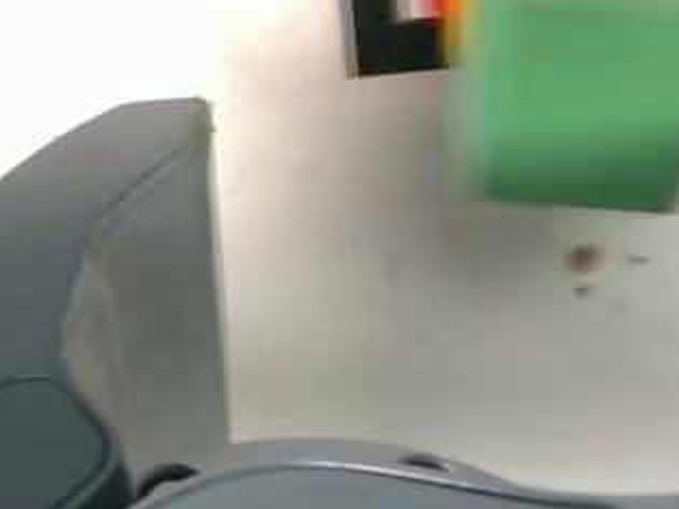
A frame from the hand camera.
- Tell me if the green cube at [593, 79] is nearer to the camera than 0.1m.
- nope
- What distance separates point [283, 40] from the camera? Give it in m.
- It's 0.27m away.
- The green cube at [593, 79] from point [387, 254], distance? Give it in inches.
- Estimated: 7in.
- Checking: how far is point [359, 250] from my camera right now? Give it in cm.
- That's 32cm.
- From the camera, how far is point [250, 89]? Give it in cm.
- It's about 28cm away.
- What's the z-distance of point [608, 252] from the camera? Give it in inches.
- Estimated at 12in.
